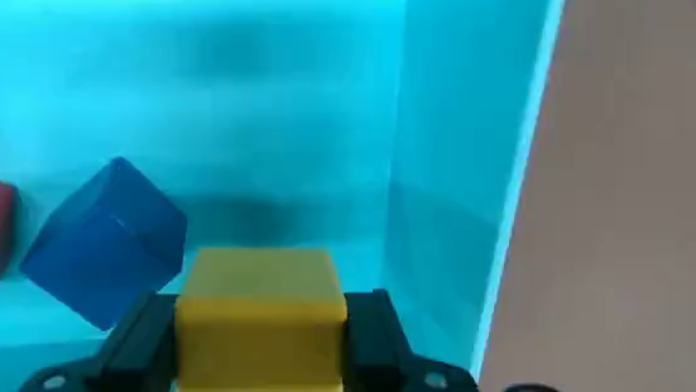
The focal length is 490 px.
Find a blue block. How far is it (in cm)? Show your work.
Pixel: (108, 247)
Endpoints: (59, 299), (163, 195)
Apparent size = sqrt((163 - 59)^2 + (299 - 195)^2) = 147 px
Actual size: about 6.6 cm
Depth = focal length * actual size / apparent size = 490 * 6.6 / 147 = 22.0 cm
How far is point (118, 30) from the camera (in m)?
0.218
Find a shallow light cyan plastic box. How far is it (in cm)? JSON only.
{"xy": [312, 48], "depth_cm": 23.4}
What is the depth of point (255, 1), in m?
0.222
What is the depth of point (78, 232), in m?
0.201
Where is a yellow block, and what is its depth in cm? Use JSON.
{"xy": [262, 312], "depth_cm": 12.3}
